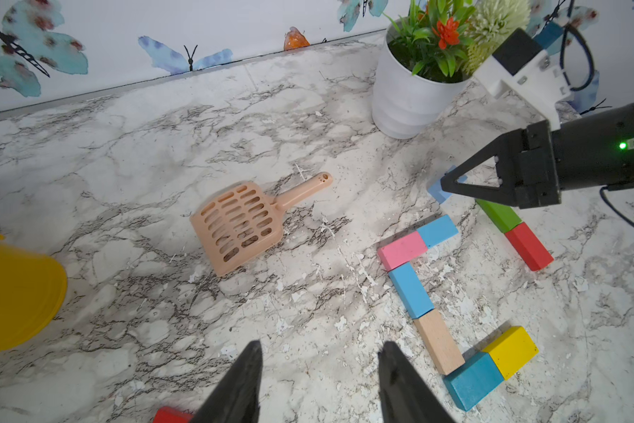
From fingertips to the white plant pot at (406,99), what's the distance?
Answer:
about 0.337 metres
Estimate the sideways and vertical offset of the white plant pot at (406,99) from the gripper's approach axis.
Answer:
right 0.123 metres, up 0.074 metres
